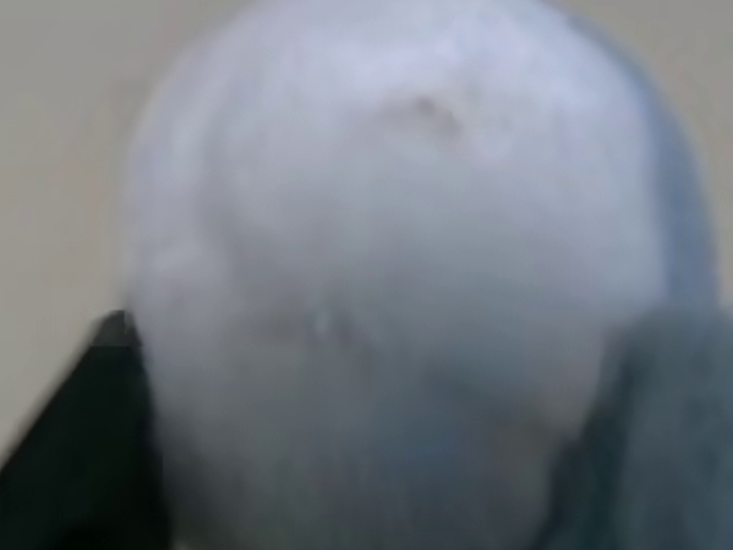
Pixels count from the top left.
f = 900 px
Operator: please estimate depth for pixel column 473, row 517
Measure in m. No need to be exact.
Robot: 0.11
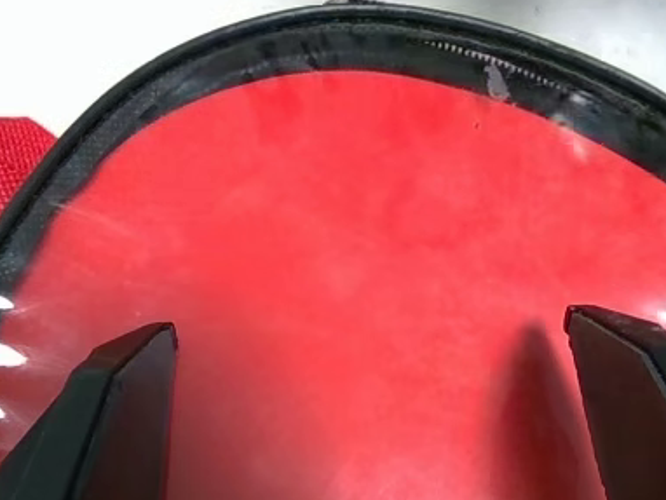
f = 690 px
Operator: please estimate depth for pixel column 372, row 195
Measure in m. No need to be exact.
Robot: 0.14
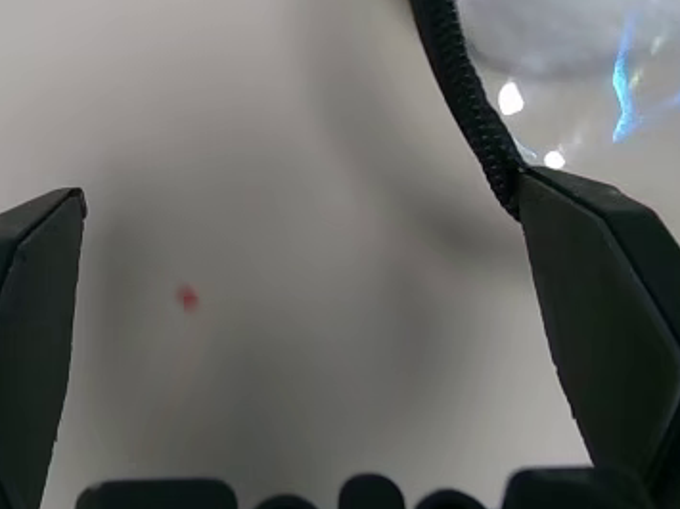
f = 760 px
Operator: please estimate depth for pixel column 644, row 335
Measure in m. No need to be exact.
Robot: 0.09
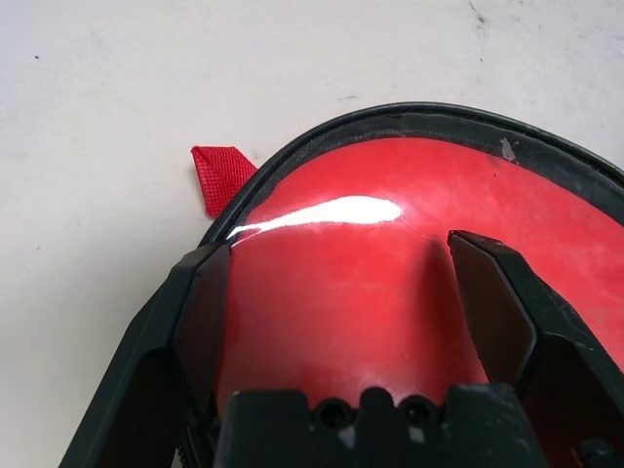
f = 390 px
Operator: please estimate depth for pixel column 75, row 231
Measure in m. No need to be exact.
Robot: 0.14
